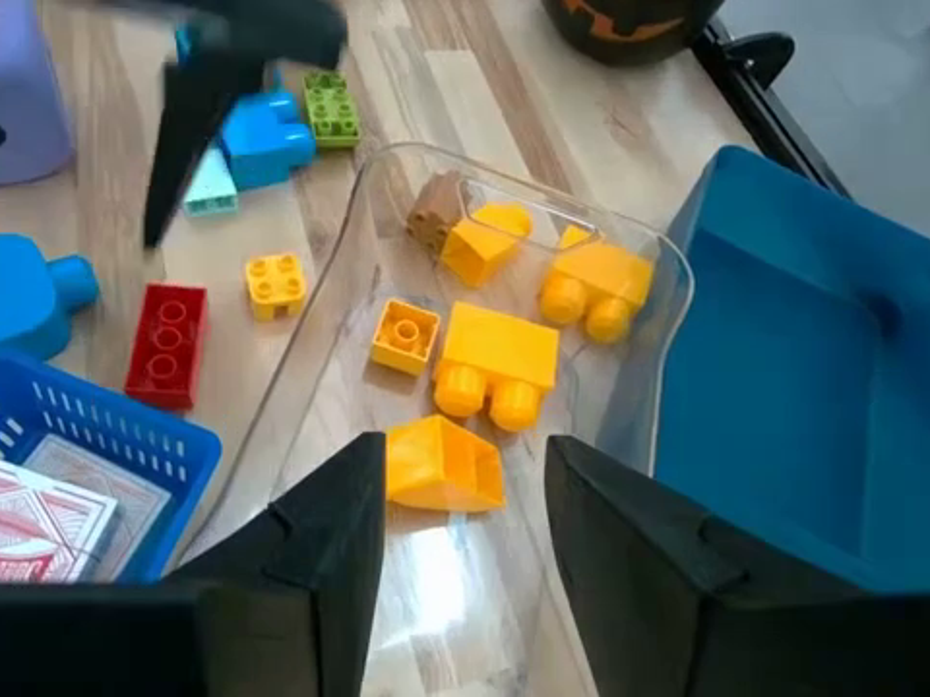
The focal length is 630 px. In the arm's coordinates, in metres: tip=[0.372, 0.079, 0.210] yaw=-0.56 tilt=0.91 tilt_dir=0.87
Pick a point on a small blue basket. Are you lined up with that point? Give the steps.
Small blue basket: pixel (14, 399)
Going straight down, the gripper lands at: (349, 629)
Offset right in the picture ≈ -0.160 m
Offset up in the picture ≈ 0.088 m
Picture right, in the arm's axes = (cos(yaw), sin(yaw)) = (cos(-0.56), sin(-0.56)) = (0.847, -0.531)
Picture up, in the arm's axes = (-sin(yaw), cos(yaw)) = (0.531, 0.847)
Move = offset right × picture right + offset up × picture up = -0.160 × (0.847, -0.531) + 0.088 × (0.531, 0.847) = (-0.089, 0.159) m
Target = tip + move = (0.372, 0.079) + (-0.089, 0.159) = (0.283, 0.238) m
Length of the move = √((-0.089)² + 0.159²) = 0.182 m
Lined up (within 0.02 m)? 0.182 ≥ 0.02, so no
